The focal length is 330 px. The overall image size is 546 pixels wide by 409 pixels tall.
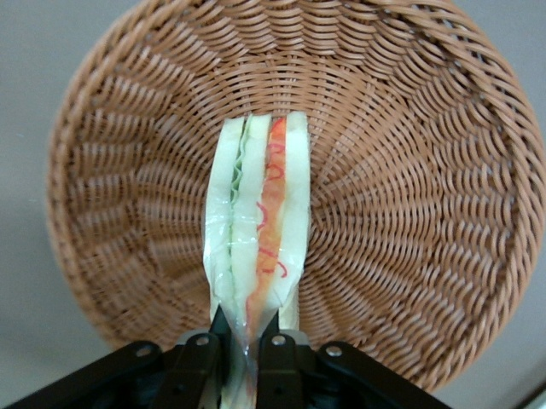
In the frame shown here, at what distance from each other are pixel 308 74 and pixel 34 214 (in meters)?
0.238

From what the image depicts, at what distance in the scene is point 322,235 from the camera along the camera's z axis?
0.236 m

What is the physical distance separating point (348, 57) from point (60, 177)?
0.613ft

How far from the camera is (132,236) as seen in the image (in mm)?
246

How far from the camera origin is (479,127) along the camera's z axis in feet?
0.601

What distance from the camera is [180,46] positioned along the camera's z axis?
7.38 inches

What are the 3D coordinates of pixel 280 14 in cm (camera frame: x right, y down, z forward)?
(0.3, -10.6, 18.0)

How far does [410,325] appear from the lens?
237 mm

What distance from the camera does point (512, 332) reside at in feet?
0.879

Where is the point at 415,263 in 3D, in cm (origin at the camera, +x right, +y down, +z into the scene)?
(10.1, 3.9, 23.6)

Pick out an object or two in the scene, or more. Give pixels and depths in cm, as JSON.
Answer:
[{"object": "wrapped sandwich", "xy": [256, 256], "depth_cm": 13.9}]

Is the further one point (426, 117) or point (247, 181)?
point (426, 117)

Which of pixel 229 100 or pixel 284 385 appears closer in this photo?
pixel 284 385

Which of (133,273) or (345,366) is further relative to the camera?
(133,273)

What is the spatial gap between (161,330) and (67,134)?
0.150 m

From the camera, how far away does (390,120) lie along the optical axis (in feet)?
0.700

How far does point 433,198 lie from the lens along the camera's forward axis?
0.225 metres

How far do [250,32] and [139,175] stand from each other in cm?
12.3
